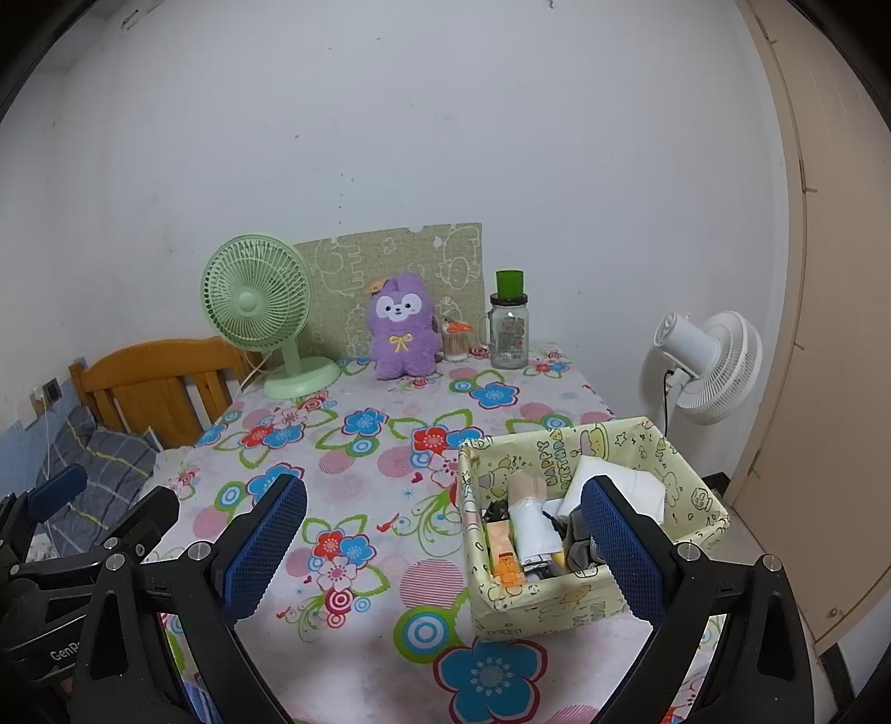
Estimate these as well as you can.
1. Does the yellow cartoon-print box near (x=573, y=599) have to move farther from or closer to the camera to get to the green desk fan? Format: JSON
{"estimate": "farther"}
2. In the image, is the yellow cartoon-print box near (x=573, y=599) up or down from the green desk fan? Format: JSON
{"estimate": "down"}
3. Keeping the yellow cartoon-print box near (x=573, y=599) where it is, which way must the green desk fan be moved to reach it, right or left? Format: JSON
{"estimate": "right"}
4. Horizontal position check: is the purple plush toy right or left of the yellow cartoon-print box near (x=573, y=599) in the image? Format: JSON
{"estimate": "left"}
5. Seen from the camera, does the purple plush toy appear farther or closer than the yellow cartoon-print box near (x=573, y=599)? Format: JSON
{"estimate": "farther"}
